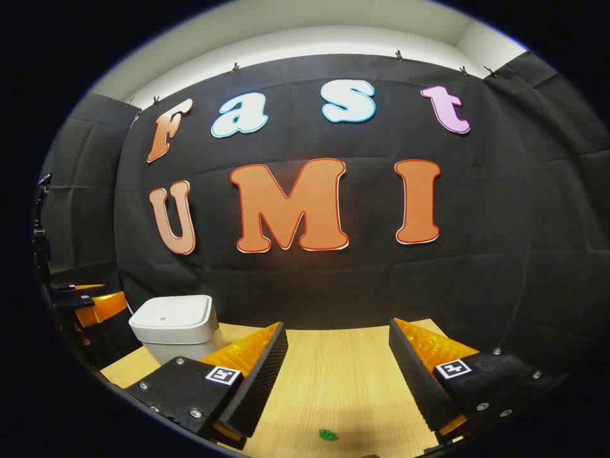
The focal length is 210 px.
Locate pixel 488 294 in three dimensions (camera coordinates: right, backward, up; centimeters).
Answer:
(75.2, -54.7, -30.9)

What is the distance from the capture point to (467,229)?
1.851 feet

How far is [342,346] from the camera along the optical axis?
1.827ft

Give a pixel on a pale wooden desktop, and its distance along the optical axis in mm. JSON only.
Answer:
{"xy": [335, 374], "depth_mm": 415}

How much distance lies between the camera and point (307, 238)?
24.41 inches

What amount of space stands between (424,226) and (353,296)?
354mm

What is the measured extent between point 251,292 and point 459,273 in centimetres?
77.2

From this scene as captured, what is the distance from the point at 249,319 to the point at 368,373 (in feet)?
1.596

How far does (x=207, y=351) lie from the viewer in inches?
12.81

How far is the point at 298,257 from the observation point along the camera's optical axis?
0.639 m

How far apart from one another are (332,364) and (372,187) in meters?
0.622

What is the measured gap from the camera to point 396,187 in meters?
0.583

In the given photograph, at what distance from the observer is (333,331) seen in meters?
0.670

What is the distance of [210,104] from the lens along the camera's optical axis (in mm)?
595

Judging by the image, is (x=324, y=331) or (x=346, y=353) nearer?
(x=346, y=353)

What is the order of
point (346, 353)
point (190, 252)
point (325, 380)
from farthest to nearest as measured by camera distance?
point (190, 252) → point (346, 353) → point (325, 380)

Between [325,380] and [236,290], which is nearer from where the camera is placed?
[325,380]

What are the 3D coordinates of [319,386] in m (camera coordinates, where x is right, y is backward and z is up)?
(0.020, -0.371, -0.453)
